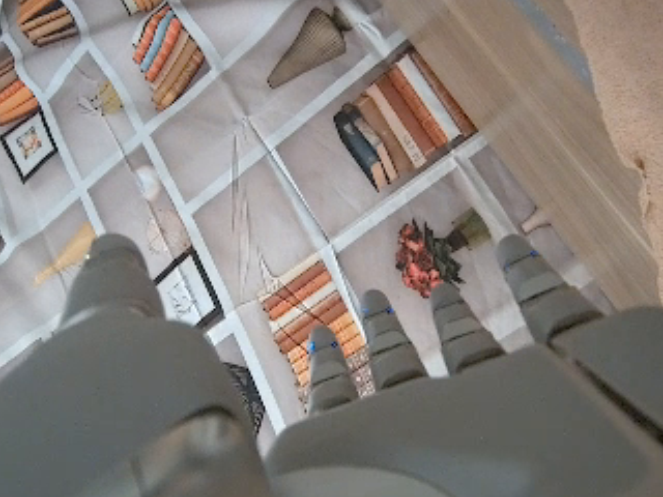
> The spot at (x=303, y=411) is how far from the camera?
0.580 m
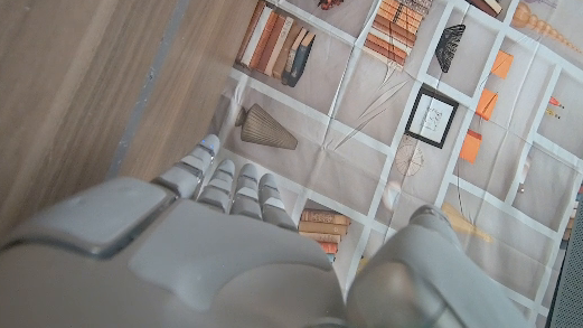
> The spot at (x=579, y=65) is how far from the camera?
0.614 m
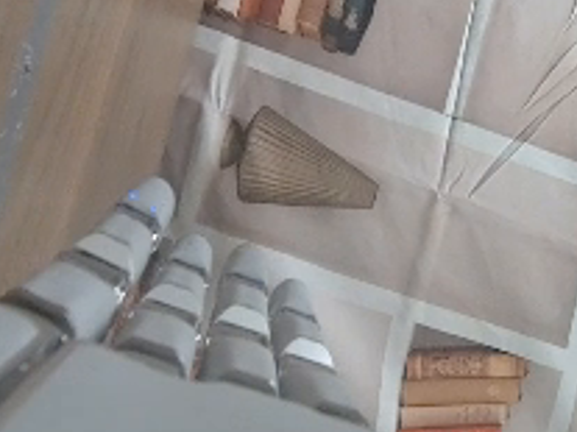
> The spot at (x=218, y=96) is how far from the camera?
0.532 m
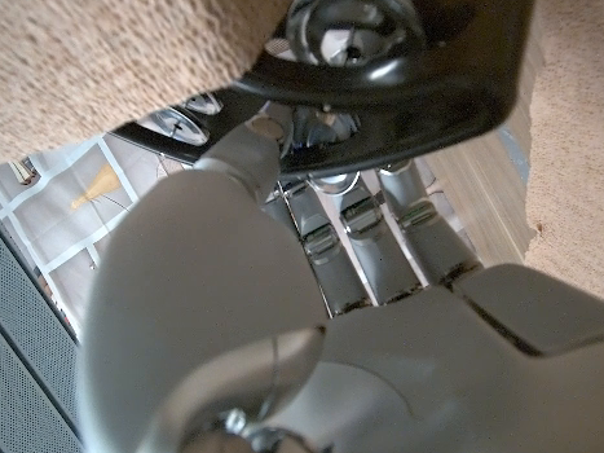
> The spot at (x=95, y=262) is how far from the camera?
0.657 m
